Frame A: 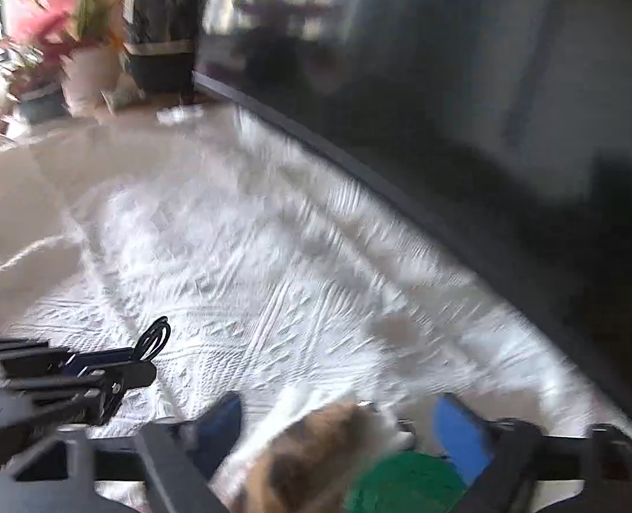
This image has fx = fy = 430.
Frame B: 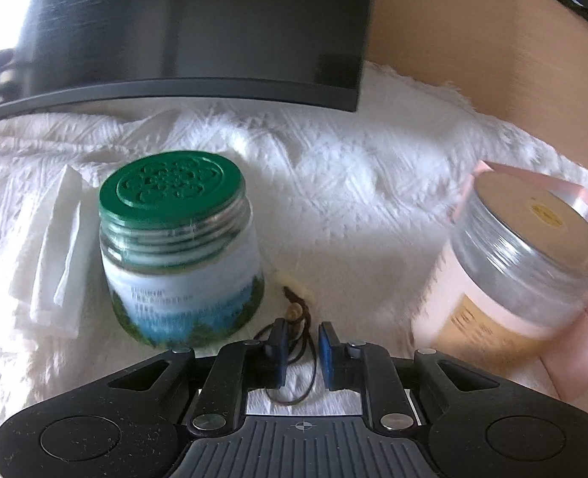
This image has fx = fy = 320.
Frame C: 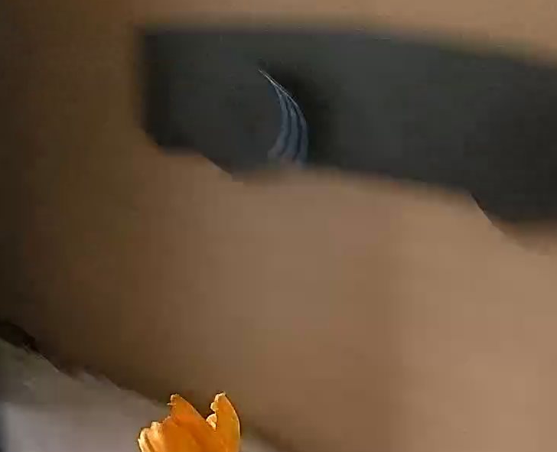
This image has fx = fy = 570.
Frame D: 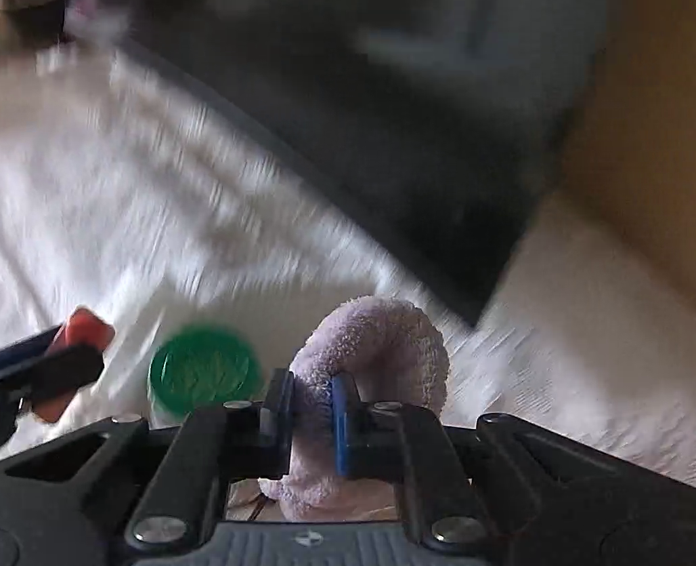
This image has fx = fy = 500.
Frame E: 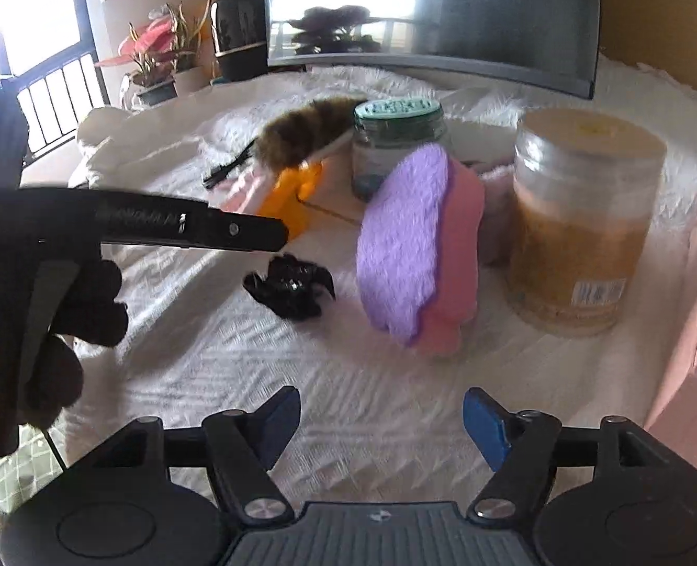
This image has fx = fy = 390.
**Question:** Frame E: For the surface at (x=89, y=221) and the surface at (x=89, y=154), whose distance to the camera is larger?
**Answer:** the surface at (x=89, y=154)

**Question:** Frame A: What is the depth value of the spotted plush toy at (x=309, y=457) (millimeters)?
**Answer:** 189 mm

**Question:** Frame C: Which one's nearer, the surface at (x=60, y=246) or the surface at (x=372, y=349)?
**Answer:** the surface at (x=372, y=349)

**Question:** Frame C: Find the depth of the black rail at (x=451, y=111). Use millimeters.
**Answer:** 290 mm

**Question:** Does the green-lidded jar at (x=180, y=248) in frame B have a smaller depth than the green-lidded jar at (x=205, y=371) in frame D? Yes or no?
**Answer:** yes

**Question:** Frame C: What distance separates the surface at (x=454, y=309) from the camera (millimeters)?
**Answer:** 327 mm

